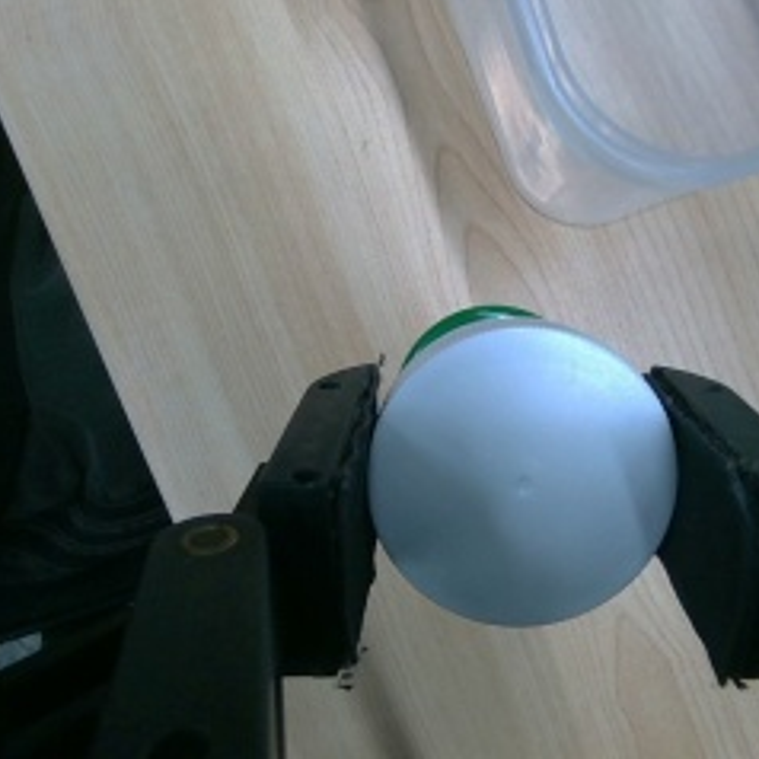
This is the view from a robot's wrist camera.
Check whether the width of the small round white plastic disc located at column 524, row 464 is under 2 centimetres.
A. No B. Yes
A

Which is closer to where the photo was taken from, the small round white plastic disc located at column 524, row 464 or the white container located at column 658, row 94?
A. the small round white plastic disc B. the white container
A

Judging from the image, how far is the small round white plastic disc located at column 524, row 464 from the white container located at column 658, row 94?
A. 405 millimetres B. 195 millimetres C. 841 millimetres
B

